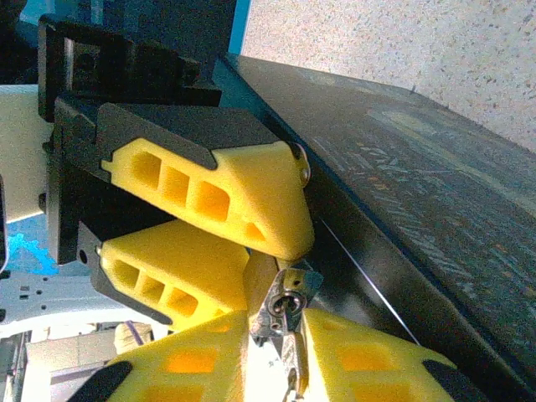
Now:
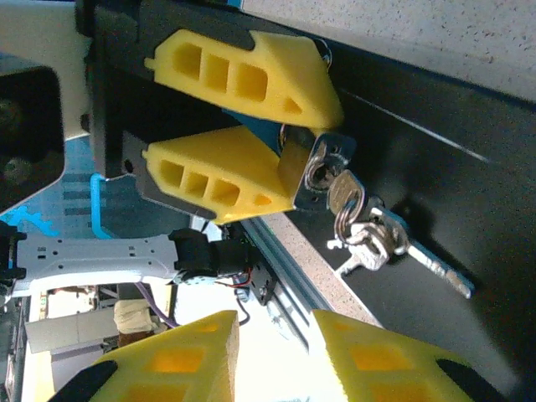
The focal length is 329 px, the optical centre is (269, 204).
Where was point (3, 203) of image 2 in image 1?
moved
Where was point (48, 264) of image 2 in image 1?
[30, 304]
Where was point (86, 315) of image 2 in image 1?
[88, 336]
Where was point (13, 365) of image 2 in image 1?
[12, 386]
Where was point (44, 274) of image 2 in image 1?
[25, 315]
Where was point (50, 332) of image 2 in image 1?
[51, 353]
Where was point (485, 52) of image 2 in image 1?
[487, 98]
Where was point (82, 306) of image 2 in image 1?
[84, 327]
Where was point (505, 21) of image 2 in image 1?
[507, 68]
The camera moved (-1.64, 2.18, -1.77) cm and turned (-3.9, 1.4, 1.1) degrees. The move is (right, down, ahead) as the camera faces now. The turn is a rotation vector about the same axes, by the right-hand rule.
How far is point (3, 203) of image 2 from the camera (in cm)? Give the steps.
In image 1: it moved, so can't triangulate
Depth ≈ 10.3 cm
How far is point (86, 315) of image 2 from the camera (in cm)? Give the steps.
In image 1: (88, 336)
Lens distortion: small
Without the rotation = (88, 336) rotated by (3.9, -1.4, -1.1) degrees = (84, 316)
Shift in x = 84 − 86 = -2 px, too small to triangulate
Depth ≈ 485.6 cm
